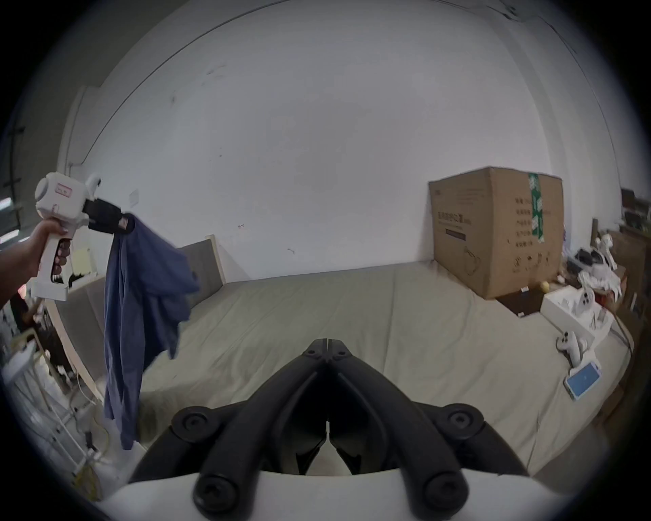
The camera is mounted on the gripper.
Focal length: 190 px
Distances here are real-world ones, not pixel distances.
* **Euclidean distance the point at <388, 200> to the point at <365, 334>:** 84.2 cm.
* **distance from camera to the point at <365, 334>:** 55.4 cm.
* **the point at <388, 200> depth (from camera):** 109.5 cm.
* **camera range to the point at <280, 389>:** 6.3 cm.
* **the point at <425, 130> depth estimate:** 92.9 cm.
